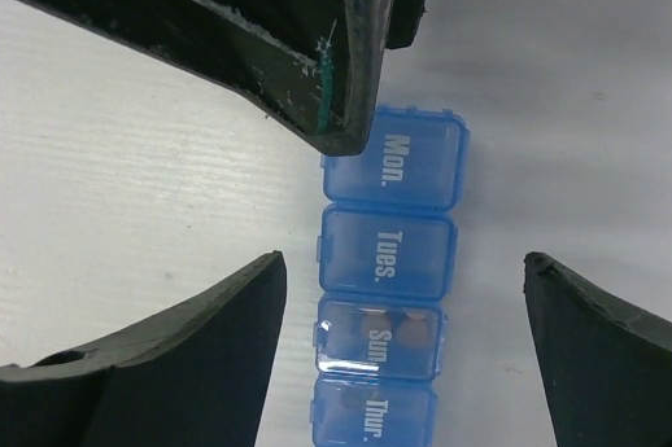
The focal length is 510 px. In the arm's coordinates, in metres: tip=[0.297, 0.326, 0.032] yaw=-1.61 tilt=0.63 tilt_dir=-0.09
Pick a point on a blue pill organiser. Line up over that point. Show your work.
Blue pill organiser: at (409, 165)
Going straight down, the gripper lands at: (405, 262)
Offset right in the image ≈ 0.001 m
Offset up in the image ≈ 0.029 m
Image right, in the arm's axes = (cos(yaw), sin(yaw)) = (cos(-1.61), sin(-1.61)) = (-0.039, -0.999)
Image up, in the arm's axes = (-sin(yaw), cos(yaw)) = (0.999, -0.039)
Move = offset right * image right + offset up * image up = 0.001 * (-0.039, -0.999) + 0.029 * (0.999, -0.039) = (0.029, -0.002) m
Goal = tip + move = (0.297, 0.326) + (0.029, -0.002) = (0.326, 0.324) m
Distance to move = sqrt(0.029^2 + (-0.002)^2) = 0.029 m
Lined up before moving (within 0.02 m)? 0.029 >= 0.02, so no
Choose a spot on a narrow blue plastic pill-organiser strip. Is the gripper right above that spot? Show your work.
Narrow blue plastic pill-organiser strip: at (387, 245)
Going straight down, the gripper lands at: (405, 262)
Offset right in the image ≈ -0.005 m
Offset up in the image ≈ 0.005 m
Image right, in the arm's axes = (cos(yaw), sin(yaw)) = (cos(-1.61), sin(-1.61)) = (-0.039, -0.999)
Image up, in the arm's axes = (-sin(yaw), cos(yaw)) = (0.999, -0.039)
Move = offset right * image right + offset up * image up = -0.005 * (-0.039, -0.999) + 0.005 * (0.999, -0.039) = (0.005, 0.005) m
Goal = tip + move = (0.297, 0.326) + (0.005, 0.005) = (0.302, 0.331) m
Distance to move = sqrt(0.005^2 + 0.005^2) = 0.007 m
Lined up (within 0.02 m)? 0.007 < 0.02, so yes
